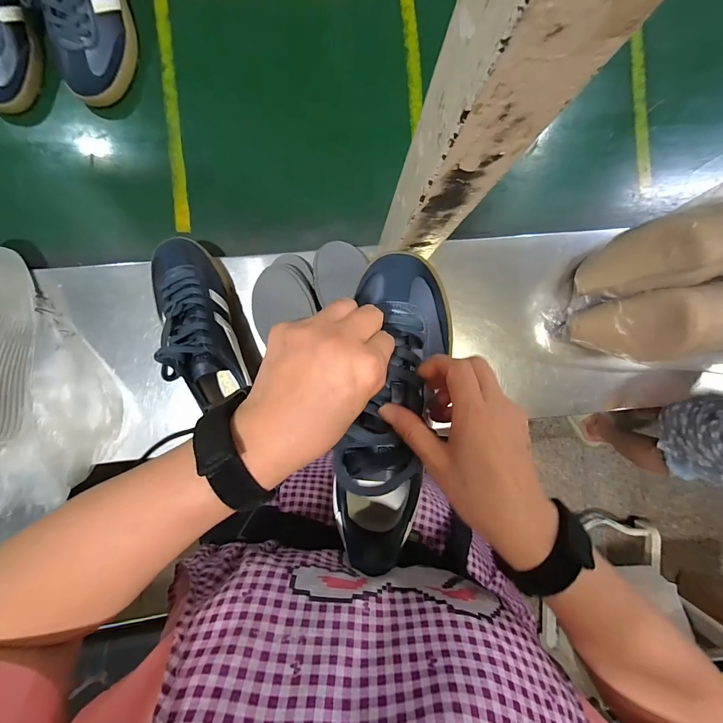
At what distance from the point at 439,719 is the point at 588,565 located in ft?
0.390

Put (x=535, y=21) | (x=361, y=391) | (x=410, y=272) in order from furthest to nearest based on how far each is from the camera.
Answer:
(x=410, y=272) > (x=361, y=391) > (x=535, y=21)

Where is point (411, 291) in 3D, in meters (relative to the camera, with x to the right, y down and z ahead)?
(0.041, -0.057, 0.293)

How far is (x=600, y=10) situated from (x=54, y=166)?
0.676 m

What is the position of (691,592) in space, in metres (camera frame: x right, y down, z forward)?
(1.118, 0.783, 1.216)

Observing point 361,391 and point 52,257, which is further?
point 52,257

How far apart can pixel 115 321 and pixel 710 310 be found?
2.304 feet

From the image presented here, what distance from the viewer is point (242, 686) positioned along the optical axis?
176mm

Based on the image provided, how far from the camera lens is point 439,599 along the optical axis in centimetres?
23.7

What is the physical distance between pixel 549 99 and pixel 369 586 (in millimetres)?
279

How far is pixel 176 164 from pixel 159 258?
0.164 metres

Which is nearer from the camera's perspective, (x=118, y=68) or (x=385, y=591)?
(x=385, y=591)

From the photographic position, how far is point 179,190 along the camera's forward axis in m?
0.509

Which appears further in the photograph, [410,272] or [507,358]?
[507,358]

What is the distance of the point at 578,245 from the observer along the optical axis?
522mm

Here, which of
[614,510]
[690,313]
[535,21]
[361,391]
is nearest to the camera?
[535,21]

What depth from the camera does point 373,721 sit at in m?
0.172

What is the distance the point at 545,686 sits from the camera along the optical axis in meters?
0.208

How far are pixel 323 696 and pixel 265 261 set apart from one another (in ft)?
1.563

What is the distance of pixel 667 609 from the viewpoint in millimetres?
1159

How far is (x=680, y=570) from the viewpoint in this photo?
1.322 metres

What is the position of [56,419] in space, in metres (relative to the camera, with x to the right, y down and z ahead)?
(-0.367, 0.070, 0.431)

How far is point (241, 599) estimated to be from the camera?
21.7 cm
